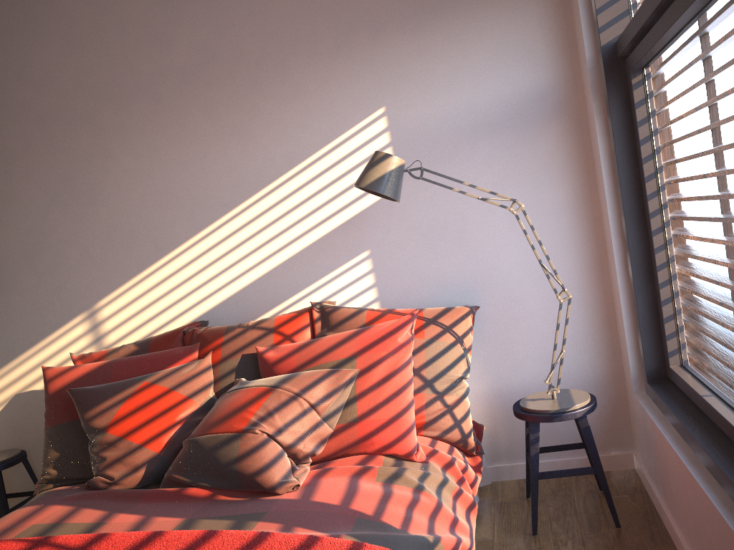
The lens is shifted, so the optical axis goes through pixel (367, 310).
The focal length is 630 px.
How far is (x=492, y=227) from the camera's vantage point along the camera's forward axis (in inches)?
116

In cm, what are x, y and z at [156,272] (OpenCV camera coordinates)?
(-110, -20, 333)

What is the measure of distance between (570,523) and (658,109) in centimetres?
163

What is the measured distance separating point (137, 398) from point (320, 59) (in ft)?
5.74

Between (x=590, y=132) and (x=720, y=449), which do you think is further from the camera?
(x=590, y=132)

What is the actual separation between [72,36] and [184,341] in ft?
5.47

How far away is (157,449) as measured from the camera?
97.6 inches

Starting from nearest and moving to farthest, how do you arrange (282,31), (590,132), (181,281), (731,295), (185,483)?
1. (731,295)
2. (185,483)
3. (590,132)
4. (282,31)
5. (181,281)

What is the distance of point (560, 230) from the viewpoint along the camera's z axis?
9.47 feet

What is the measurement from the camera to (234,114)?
311 cm

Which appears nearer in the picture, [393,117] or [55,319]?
[393,117]

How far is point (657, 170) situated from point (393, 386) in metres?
1.31

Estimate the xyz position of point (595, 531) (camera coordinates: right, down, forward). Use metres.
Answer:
(0.89, 0.87, 2.48)

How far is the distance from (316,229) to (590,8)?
1.52 metres

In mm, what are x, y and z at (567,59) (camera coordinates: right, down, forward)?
(875, -1096, 2770)

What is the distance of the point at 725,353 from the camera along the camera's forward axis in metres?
1.98

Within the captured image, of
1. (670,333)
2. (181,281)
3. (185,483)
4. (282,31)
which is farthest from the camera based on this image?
(181,281)

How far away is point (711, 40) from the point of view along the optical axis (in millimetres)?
1677

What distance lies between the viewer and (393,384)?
2.42 metres

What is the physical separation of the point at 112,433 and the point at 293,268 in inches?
45.3

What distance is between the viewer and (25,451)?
3467mm

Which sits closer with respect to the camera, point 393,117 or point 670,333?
point 670,333

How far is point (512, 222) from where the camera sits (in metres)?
2.92
